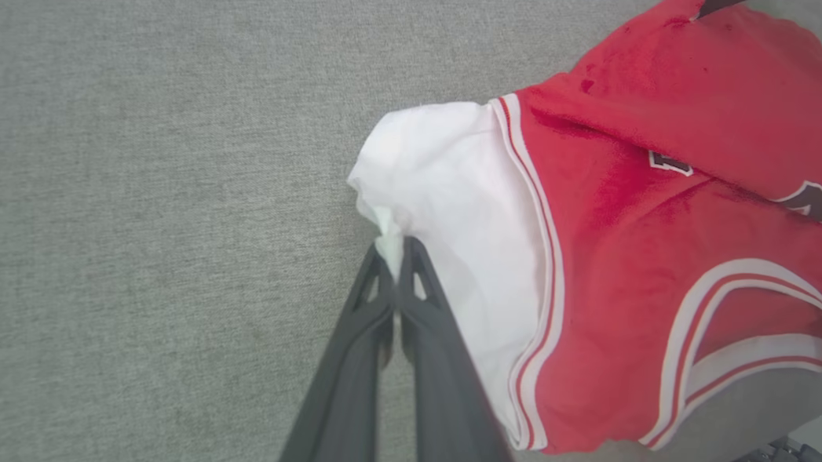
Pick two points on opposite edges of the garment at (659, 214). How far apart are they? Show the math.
Actual span ~ 20.0 cm
Endpoints: (581, 59), (741, 375)
Apparent span = sqrt((741 - 581)**2 + (375 - 59)**2) = 354 px
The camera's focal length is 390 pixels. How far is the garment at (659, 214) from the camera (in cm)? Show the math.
Depth = focal length * actual span / apparent span = 390 * 20.0 / 354 = 22.0 cm
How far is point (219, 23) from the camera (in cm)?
19.5
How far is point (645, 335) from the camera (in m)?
0.187
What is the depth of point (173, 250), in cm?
16.0
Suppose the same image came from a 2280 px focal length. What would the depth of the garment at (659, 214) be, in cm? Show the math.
Depth = focal length * actual span / apparent span = 2280 * 20.0 / 354 = 128.8 cm
